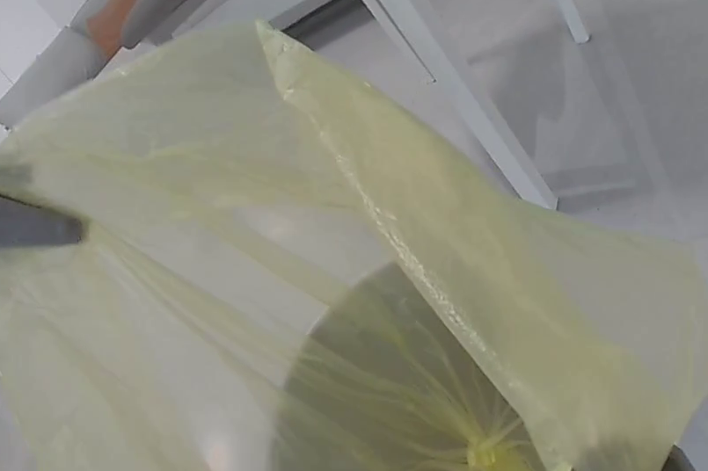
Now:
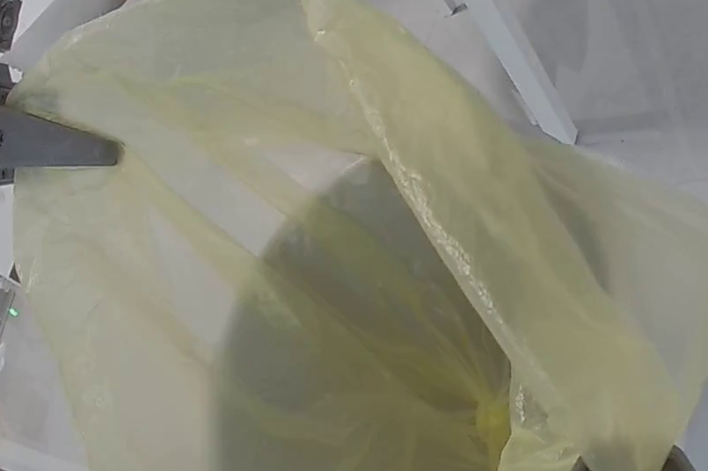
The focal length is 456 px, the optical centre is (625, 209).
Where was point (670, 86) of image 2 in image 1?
[640, 153]
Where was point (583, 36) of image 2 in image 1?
[559, 103]
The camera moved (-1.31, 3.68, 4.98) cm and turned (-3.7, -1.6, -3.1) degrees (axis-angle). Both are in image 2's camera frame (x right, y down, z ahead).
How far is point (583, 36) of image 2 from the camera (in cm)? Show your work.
In image 1: (559, 103)
Lens distortion: too large to triangulate
Depth by eye: about 63.7 cm
